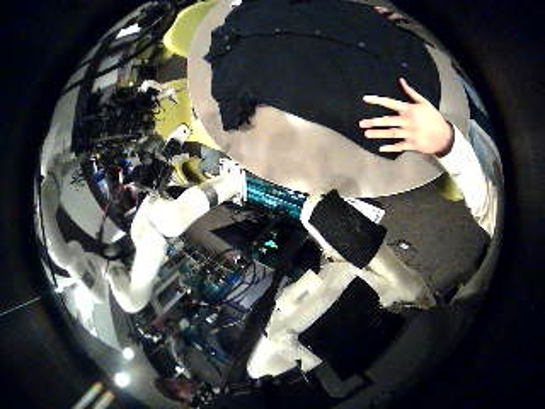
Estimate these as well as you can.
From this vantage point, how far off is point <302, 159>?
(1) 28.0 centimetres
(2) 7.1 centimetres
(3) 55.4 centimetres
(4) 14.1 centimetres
1
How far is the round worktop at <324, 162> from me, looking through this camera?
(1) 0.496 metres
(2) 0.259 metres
2
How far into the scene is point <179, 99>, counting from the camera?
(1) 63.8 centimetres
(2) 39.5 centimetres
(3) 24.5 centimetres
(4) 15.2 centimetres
1
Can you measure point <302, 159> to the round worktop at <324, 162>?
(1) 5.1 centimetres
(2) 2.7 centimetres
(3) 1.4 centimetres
1
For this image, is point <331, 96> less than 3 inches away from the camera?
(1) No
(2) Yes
1
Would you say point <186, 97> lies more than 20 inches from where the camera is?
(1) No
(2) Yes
2
